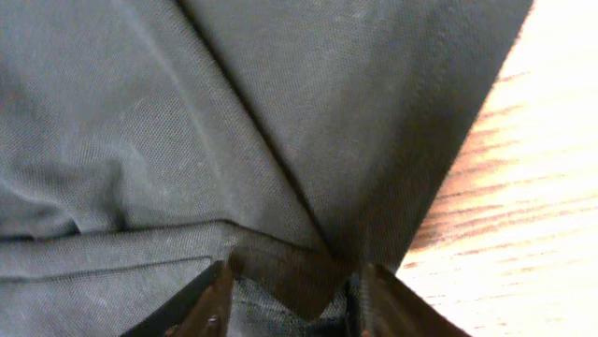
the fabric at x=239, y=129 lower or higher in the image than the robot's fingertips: Higher.
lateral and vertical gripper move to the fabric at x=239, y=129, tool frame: 20 mm left, then 39 mm up.
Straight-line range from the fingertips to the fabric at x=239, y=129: 53 mm.
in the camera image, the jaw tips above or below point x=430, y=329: Above.
